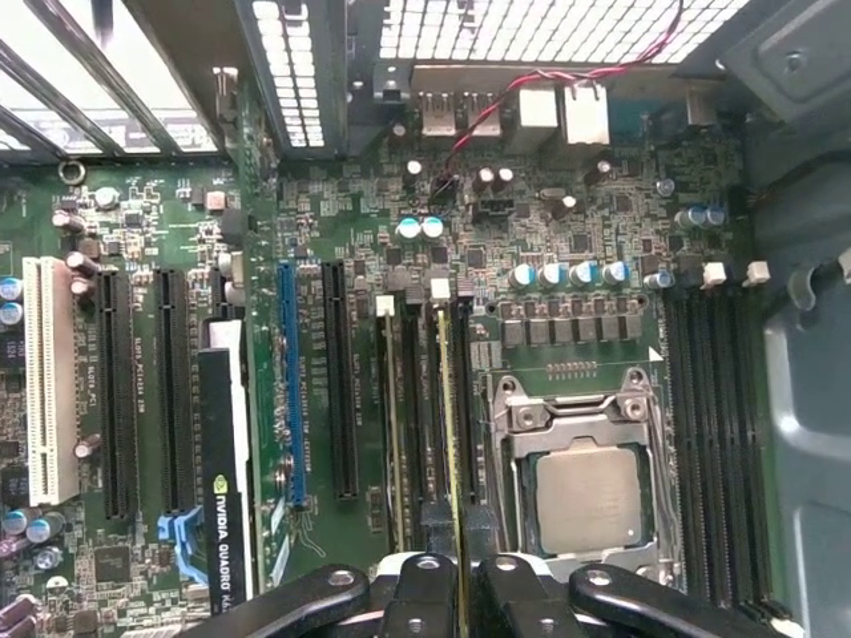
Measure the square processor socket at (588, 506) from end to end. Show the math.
Actual size ≈ 4.3 cm
Endpoints: (584, 440), (591, 549)
Apparent size = √((591 − 584)² + (549 − 440)²) = 109 px
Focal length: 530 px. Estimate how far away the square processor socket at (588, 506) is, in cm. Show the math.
Distance = focal length × actual size / apparent size = 530 × 4.3 / 109 = 20.9 cm
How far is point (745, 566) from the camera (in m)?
0.22
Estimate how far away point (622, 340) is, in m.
0.22
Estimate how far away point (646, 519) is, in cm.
21.7
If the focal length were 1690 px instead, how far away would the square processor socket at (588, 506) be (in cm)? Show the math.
Distance = focal length × actual size / apparent size = 1690 × 4.3 / 109 = 66.7 cm
